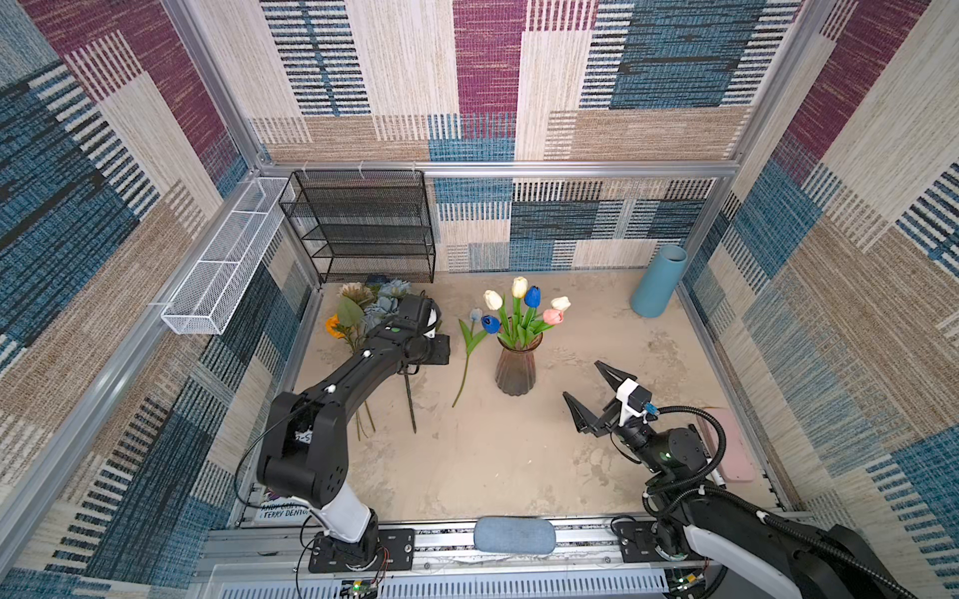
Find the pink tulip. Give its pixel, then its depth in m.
(551, 317), 0.742 m
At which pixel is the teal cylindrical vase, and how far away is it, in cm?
(657, 291), 106.7 cm
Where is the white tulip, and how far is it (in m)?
(561, 303), 0.839 m
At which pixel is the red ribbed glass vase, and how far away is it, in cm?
(515, 375), 92.6 cm
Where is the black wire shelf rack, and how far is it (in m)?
(349, 222), 1.120 m
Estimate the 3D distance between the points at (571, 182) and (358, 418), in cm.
83.0
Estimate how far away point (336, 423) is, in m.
0.453
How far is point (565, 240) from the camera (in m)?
1.200
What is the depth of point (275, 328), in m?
1.032
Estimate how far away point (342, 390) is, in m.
0.510
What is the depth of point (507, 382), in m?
0.930
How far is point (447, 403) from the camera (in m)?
0.949
